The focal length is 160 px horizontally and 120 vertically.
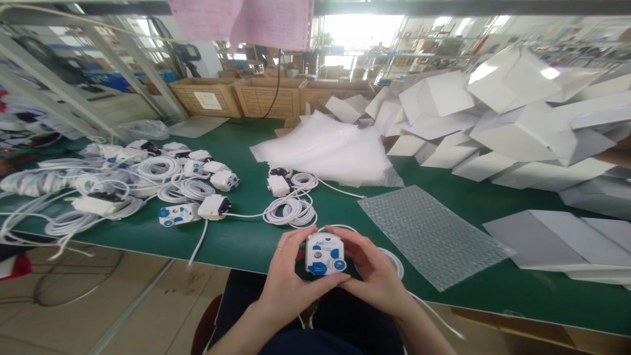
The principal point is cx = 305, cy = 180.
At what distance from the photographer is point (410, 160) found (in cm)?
59.1

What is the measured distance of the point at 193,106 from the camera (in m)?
0.80

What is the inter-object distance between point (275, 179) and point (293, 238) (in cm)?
22.9

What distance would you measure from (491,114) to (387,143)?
24.0 cm

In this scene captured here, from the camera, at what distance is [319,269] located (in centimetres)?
21.0

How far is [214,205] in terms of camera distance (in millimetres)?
344

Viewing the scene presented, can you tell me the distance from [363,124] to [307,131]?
0.22 m

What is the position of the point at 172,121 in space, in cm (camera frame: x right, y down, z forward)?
(-71.4, -41.8, 83.9)

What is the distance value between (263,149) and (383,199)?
38.9 cm

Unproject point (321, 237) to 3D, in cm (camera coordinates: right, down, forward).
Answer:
(2.3, 11.2, 22.7)

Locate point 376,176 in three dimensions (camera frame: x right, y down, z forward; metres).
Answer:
(0.196, -0.012, 0.435)

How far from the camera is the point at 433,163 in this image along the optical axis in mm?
514

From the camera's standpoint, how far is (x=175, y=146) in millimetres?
534

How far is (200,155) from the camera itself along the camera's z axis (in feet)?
1.56

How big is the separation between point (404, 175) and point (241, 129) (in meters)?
0.97

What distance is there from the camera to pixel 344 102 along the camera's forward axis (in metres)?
0.55

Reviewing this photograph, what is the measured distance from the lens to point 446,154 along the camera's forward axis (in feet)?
1.57
